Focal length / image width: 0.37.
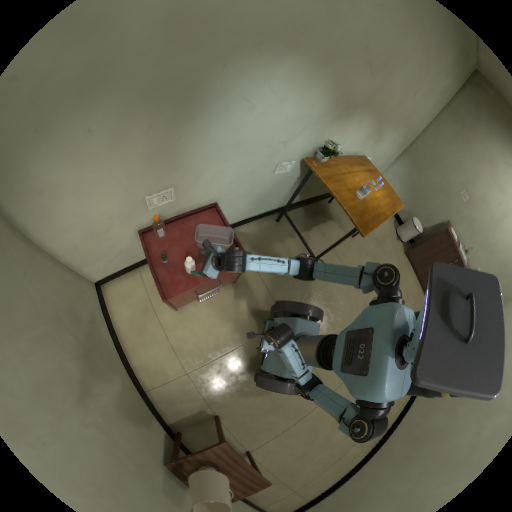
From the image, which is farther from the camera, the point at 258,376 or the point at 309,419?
the point at 309,419

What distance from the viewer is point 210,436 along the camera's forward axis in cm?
84.5

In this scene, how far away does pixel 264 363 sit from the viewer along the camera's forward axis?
100.1 centimetres

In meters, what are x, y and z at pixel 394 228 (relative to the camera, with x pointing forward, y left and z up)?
(2.262, -2.062, 0.409)

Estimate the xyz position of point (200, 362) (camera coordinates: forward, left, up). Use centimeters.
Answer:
(106.3, 36.3, -69.7)

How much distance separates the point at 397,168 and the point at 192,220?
2860mm

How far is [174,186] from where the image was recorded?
2.470 ft

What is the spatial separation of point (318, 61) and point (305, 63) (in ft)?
0.219

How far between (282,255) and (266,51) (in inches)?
53.96

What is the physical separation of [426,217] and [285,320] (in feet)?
8.646

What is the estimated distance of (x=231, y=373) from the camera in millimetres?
1085

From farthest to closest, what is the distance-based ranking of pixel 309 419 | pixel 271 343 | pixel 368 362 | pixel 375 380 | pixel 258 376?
pixel 309 419
pixel 258 376
pixel 271 343
pixel 368 362
pixel 375 380

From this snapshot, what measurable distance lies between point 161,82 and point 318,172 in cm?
93.7

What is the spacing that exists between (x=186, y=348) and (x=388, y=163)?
3.186 meters

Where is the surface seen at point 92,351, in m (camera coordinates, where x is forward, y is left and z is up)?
(0.595, 0.807, -0.472)

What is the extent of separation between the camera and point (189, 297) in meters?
0.984

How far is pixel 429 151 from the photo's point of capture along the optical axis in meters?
1.463

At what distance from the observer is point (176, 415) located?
2.812ft

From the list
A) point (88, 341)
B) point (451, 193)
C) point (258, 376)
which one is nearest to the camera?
point (88, 341)

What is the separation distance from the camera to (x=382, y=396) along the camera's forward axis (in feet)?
0.997

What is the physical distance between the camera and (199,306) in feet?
3.968

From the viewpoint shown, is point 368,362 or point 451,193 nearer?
point 368,362

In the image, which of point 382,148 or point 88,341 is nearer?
point 88,341
